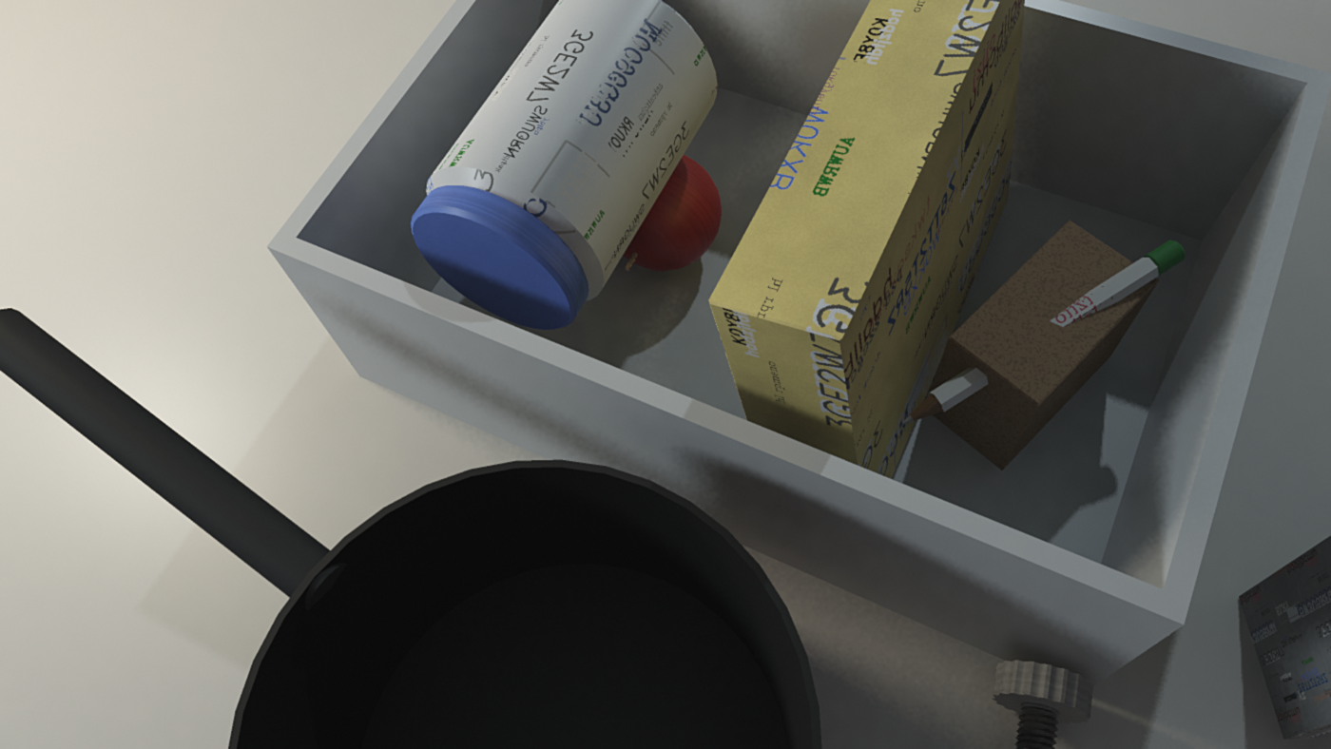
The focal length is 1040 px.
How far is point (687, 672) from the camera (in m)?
0.463
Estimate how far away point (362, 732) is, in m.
0.457
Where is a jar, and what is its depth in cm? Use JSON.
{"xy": [566, 159], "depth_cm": 42.1}
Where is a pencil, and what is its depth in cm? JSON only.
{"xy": [1065, 317], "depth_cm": 45.0}
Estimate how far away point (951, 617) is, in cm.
44.4
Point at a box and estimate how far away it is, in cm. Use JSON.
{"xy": [876, 228], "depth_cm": 36.5}
